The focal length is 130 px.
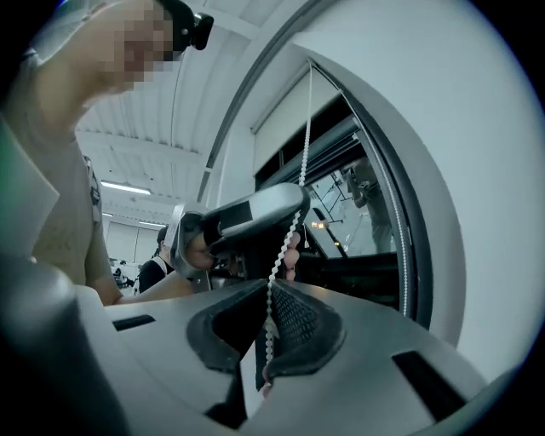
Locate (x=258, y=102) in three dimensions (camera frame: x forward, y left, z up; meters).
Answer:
(0.844, 0.090, 0.935)

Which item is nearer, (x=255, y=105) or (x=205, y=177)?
(x=255, y=105)

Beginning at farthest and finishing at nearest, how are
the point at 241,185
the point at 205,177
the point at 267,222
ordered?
the point at 205,177, the point at 241,185, the point at 267,222

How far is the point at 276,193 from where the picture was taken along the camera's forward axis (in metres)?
0.104

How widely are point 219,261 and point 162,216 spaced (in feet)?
18.956

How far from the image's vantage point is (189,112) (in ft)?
3.559

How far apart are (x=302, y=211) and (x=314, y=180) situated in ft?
1.939

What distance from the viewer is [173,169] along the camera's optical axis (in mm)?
1946

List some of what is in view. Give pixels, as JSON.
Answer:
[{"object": "chain", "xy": [283, 249]}]

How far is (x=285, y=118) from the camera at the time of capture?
0.664 m

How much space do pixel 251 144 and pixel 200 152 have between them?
1.156m

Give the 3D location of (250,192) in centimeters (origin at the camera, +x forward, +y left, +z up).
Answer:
(89.0, 13.2, 18.0)

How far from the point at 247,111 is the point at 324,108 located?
0.790 m

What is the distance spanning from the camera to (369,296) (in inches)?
22.95

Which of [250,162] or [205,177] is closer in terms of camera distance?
[250,162]

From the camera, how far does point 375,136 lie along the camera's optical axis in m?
0.285

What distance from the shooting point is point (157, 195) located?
2.678m

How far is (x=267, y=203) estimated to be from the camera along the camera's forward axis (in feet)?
0.339
